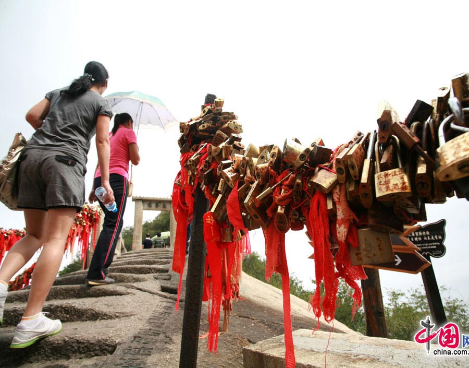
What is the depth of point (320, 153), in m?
1.085
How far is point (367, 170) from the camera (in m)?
0.899
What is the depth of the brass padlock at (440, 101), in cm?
82.5
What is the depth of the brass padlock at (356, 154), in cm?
93.0
